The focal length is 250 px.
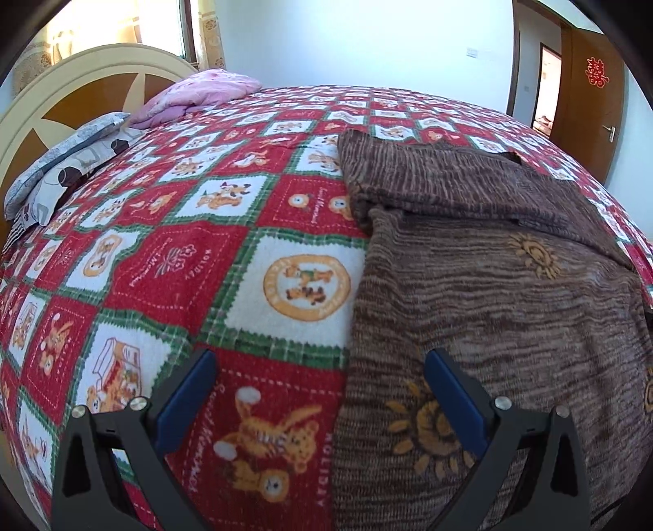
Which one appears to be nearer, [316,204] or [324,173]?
[316,204]

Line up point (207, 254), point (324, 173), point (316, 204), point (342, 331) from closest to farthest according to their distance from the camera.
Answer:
1. point (342, 331)
2. point (207, 254)
3. point (316, 204)
4. point (324, 173)

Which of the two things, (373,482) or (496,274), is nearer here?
(373,482)

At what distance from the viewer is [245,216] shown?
0.609ft

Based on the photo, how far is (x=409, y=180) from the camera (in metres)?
0.208

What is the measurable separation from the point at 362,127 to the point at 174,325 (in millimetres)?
427

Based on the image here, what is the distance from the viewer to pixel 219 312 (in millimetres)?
126

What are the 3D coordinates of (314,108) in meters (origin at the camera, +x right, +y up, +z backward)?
(-0.011, 0.409, -0.499)

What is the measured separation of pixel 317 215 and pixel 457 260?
108 mm

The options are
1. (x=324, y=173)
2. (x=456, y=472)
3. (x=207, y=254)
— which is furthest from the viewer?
(x=324, y=173)

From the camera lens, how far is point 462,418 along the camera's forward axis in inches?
2.58

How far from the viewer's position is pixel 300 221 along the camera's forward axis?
183mm

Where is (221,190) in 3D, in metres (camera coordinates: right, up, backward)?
(-0.094, 0.085, -0.218)

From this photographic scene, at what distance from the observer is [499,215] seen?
169 mm

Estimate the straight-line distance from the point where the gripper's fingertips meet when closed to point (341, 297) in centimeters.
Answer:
2.8

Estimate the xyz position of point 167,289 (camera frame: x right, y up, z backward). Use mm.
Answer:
(-93, -7, -133)

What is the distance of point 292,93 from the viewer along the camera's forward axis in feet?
2.632

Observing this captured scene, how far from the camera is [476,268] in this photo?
140 mm

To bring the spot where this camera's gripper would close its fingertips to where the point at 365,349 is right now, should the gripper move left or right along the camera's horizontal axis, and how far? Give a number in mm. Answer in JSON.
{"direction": "right", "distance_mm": 21}

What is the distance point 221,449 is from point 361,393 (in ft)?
0.214

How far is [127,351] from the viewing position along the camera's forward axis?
103mm

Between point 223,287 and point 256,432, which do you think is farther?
point 223,287

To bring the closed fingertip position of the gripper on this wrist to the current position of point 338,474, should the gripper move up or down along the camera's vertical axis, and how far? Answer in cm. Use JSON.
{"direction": "down", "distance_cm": 4.4}

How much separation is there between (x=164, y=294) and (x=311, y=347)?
94mm

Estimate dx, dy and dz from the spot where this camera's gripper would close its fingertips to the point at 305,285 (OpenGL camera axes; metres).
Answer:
(-0.007, 0.031, -0.011)

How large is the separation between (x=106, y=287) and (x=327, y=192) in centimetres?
20.0

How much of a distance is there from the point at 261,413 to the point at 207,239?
125 millimetres
